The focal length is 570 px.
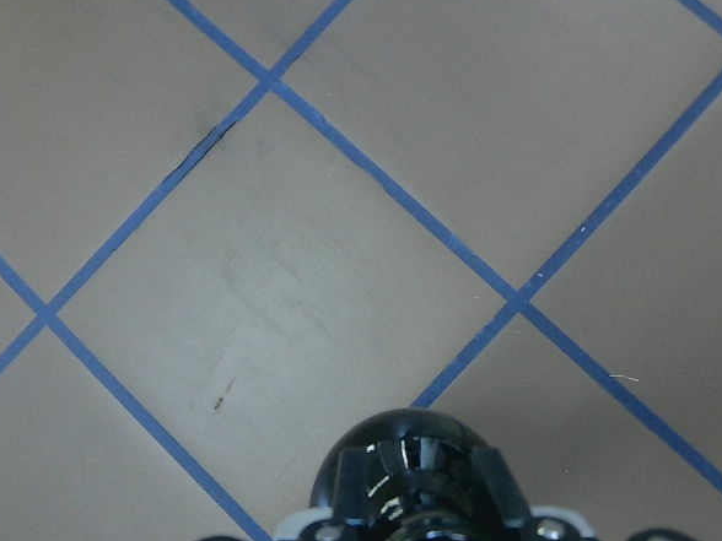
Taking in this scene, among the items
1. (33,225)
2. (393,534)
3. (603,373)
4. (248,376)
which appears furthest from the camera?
(33,225)

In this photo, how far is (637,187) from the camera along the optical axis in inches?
15.10

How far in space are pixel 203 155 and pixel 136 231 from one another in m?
0.074

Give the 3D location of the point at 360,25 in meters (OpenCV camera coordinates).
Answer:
(0.000, -0.180, 0.418)

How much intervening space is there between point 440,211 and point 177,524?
284mm

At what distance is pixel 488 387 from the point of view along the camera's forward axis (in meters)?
0.381

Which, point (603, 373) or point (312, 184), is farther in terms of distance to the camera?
point (312, 184)

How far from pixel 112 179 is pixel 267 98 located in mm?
129

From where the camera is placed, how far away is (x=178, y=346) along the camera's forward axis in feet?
1.337

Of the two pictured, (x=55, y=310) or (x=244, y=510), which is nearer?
(x=244, y=510)

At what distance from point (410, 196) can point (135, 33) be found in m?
0.245

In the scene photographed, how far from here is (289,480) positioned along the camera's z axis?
15.31 inches

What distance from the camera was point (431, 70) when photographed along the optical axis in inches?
16.08

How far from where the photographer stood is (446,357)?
1.266ft

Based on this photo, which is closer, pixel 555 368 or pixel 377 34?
pixel 555 368

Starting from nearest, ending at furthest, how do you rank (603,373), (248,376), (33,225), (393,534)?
(393,534), (603,373), (248,376), (33,225)

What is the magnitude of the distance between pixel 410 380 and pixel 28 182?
0.320 meters

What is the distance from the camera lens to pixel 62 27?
0.444 meters

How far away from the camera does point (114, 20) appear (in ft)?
1.444

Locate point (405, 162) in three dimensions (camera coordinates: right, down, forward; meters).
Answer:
(0.032, -0.077, 0.403)

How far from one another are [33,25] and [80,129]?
0.313 feet

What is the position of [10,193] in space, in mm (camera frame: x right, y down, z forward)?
(-263, -58, 435)

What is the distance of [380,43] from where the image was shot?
415 mm
